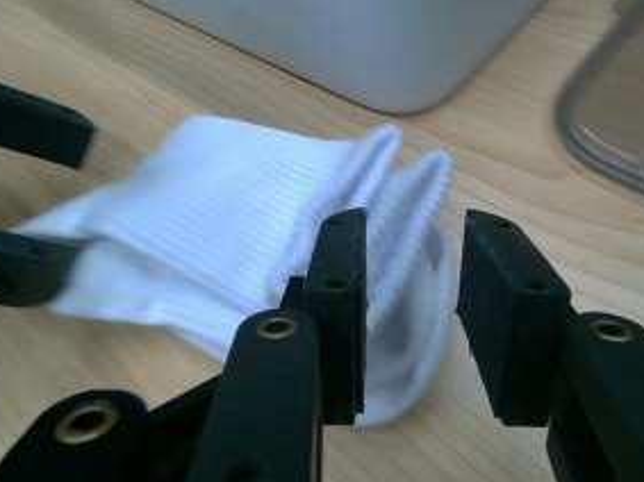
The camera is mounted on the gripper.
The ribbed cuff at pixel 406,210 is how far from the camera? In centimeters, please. 17.7 centimeters
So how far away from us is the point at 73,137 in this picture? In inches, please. 8.3 inches
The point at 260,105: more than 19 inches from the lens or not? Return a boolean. false
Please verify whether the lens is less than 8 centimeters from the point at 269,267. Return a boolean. false
